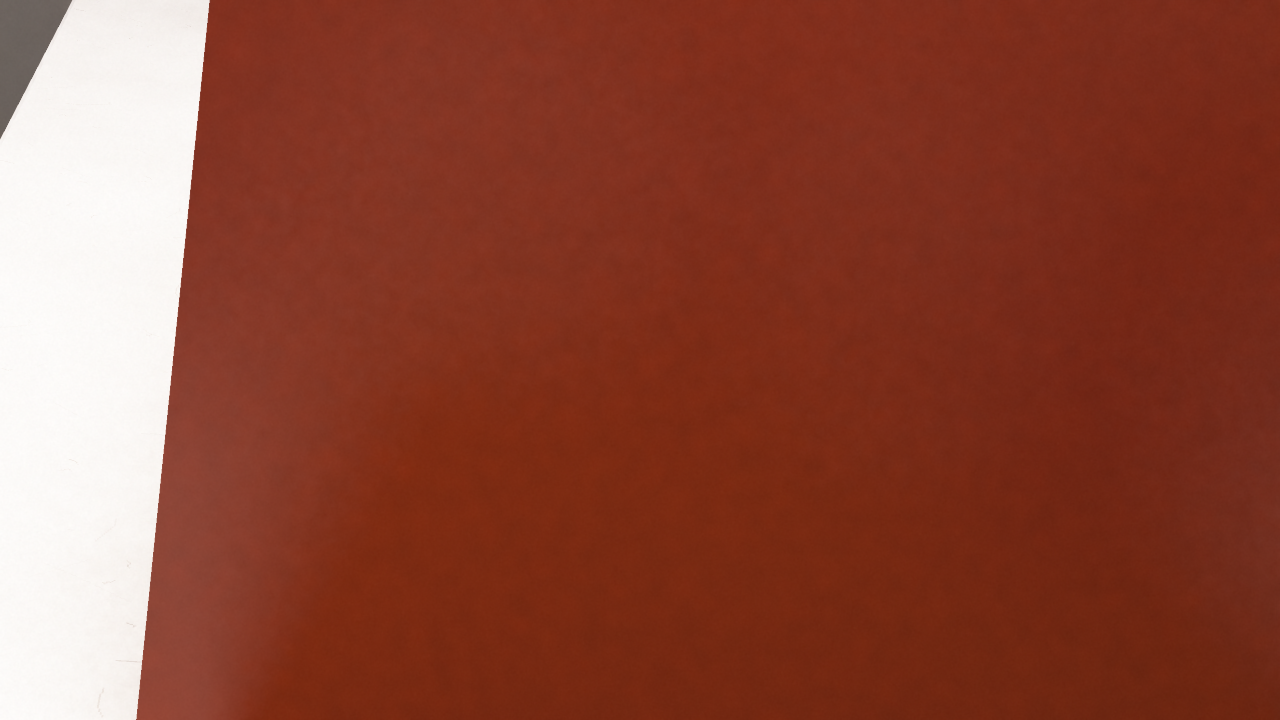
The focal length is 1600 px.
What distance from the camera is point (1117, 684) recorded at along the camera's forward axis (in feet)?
0.91

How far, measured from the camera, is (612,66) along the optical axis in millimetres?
232

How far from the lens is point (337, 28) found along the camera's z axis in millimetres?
230

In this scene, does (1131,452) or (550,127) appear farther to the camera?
(1131,452)

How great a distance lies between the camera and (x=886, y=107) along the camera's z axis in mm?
234

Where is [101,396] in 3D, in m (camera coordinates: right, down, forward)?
(-0.137, 0.009, 0.405)

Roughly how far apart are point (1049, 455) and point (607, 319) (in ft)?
0.25

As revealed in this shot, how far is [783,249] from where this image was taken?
0.24 meters

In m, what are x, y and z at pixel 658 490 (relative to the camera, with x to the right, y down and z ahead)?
(0.003, 0.021, 0.262)

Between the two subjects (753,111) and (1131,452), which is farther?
(1131,452)

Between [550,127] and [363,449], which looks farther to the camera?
[363,449]

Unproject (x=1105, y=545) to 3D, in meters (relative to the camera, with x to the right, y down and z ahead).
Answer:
(0.077, 0.031, 0.266)

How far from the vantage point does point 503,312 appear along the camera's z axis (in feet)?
0.82

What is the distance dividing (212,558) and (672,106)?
0.360 feet

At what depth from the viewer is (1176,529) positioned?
26.4 centimetres

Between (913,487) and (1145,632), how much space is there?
50mm

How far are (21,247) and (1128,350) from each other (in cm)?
34.2

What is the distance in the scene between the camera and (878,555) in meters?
0.27

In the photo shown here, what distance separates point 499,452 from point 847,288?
0.204 feet

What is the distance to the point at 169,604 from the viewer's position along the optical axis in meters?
0.27

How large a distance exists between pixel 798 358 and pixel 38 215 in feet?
1.06
